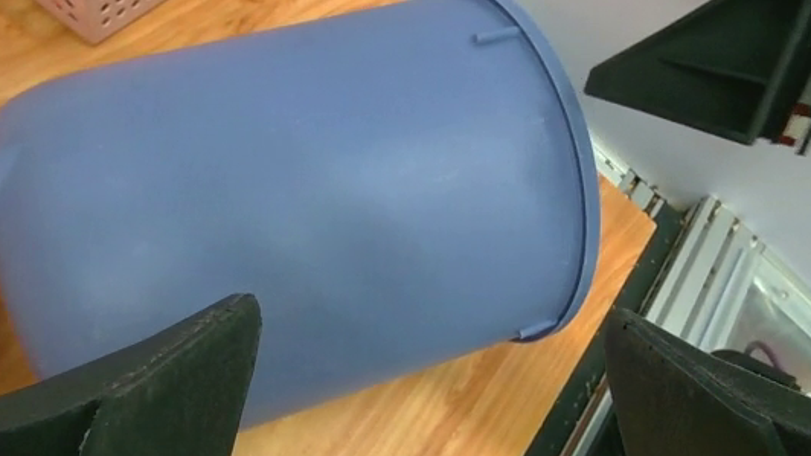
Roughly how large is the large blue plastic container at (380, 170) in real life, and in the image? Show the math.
Actual span ≈ 27.3 cm
Edge pixels: (2, 288), (589, 143)
Apparent span = sqrt((589 - 2)^2 + (288 - 143)^2) = 605 px
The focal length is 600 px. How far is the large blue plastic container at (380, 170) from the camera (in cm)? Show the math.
Depth = focal length * actual span / apparent span = 600 * 27.3 / 605 = 27.1 cm
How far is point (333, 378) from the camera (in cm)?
29.3
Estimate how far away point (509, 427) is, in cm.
48.5
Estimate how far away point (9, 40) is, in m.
0.446
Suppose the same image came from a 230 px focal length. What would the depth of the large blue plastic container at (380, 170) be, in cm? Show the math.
Depth = focal length * actual span / apparent span = 230 * 27.3 / 605 = 10.4 cm
